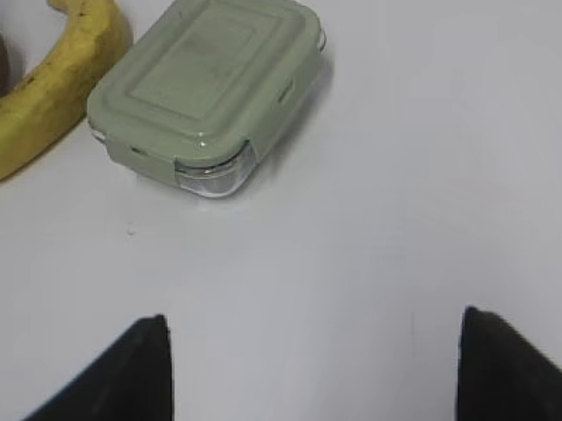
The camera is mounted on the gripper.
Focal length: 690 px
(1) What's the depth of pixel (547, 335) in this frame? Round it.
Solution: 35 cm
(2) How far is pixel (48, 325) away from the lunch box at (211, 83)? Round it.
Solution: 16 cm
(3) Could you estimate how far pixel (78, 6) is from the camera? Round it.
Solution: 49 cm
(4) I want to know how far the lunch box at (211, 83) is from the camera. Round it.
Solution: 40 cm
